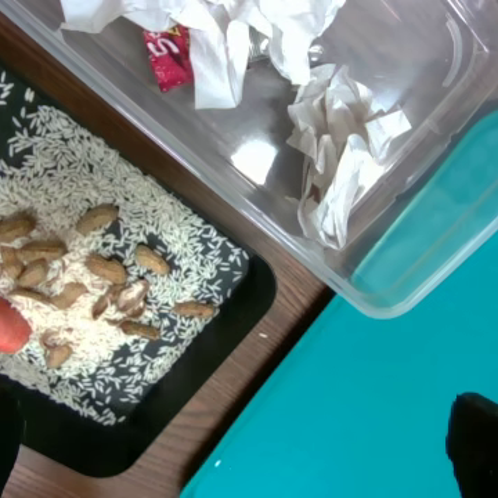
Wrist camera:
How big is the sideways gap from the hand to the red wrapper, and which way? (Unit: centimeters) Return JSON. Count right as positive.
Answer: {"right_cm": -3.5}
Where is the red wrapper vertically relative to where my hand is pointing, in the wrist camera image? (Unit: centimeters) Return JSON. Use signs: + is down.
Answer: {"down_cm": -5.9}
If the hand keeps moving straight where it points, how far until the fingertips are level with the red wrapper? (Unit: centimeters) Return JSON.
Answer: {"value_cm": 17.5}
